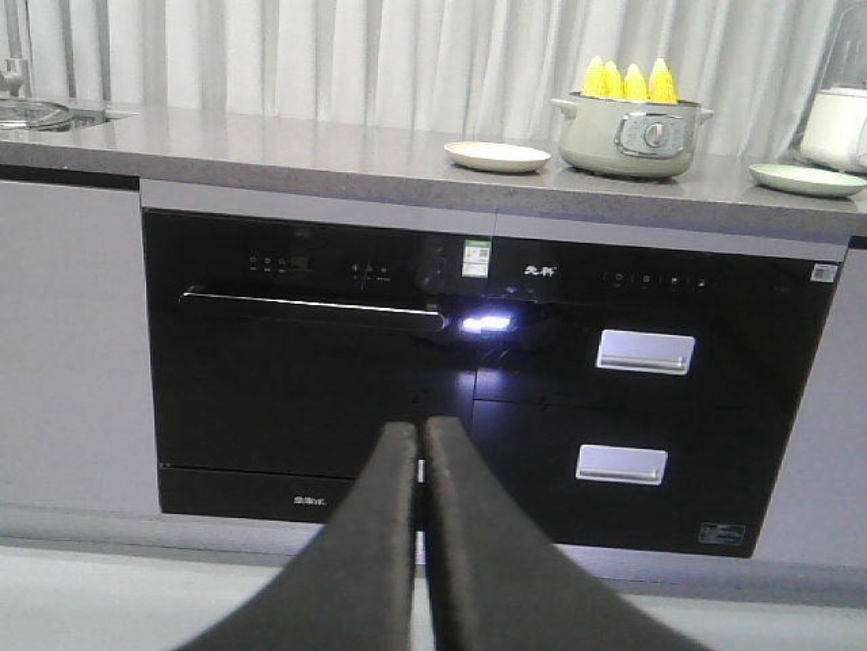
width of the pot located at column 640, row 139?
4.9 inches

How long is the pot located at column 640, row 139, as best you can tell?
9.0 inches

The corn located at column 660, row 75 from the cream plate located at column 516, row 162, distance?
14.4 inches

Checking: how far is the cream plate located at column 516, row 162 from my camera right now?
45.3 inches

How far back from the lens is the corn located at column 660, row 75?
50.3 inches

